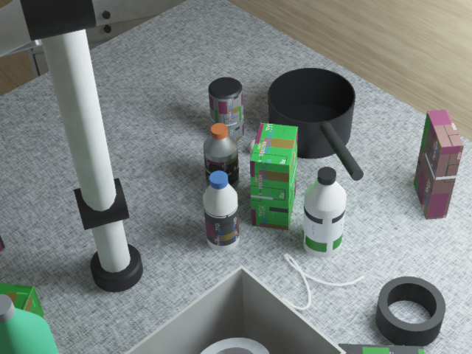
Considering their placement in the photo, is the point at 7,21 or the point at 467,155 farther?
the point at 467,155

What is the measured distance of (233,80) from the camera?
146.5cm

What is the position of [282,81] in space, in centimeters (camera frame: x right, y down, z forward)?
(9.4, -19.3, 152.5)

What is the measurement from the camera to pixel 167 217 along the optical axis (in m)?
1.386

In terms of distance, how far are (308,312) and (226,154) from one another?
1.053ft

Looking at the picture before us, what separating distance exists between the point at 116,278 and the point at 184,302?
0.393ft

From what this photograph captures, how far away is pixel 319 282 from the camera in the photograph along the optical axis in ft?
4.156

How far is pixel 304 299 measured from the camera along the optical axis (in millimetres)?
1249

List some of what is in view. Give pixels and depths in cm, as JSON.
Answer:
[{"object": "pot", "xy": [316, 105], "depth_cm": 158.5}]

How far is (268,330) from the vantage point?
3.699 feet

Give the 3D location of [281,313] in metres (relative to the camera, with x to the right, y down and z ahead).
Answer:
(0.064, 0.192, 1.064)

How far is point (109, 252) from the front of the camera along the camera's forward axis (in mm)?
1222

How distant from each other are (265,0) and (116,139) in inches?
20.17

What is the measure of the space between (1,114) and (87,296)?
1.761 feet

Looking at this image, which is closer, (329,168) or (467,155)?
(329,168)

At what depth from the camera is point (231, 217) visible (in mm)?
1272

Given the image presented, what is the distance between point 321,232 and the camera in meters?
1.262

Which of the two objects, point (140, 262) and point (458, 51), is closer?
point (140, 262)
